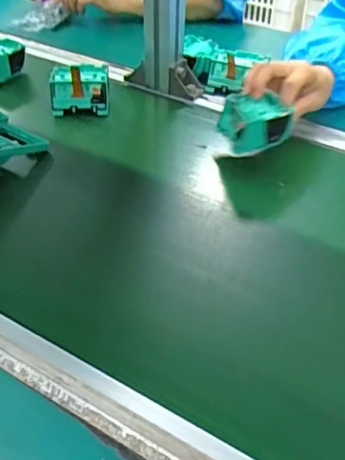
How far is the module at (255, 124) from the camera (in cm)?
59.8
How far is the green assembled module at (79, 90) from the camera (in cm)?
70.7
